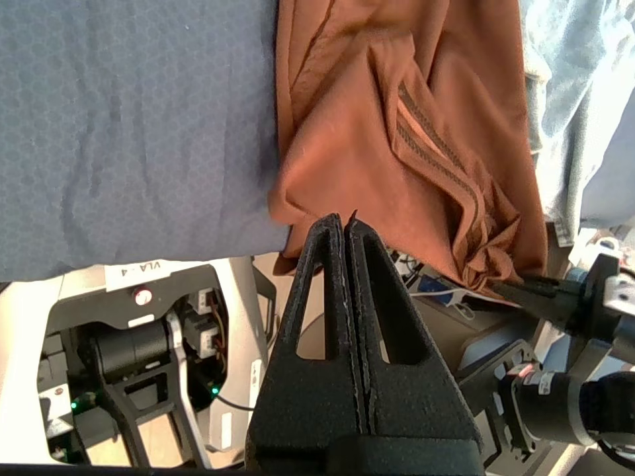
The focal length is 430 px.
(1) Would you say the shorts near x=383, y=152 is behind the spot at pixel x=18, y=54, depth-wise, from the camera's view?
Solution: yep
